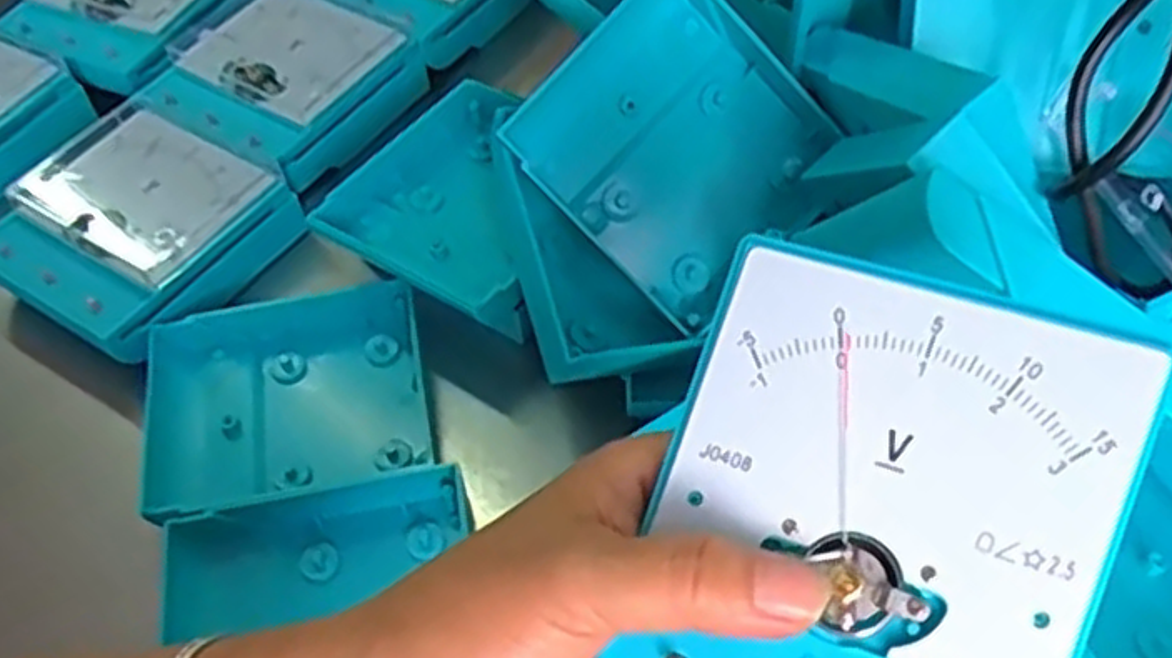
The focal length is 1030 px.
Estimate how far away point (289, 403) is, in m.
0.422
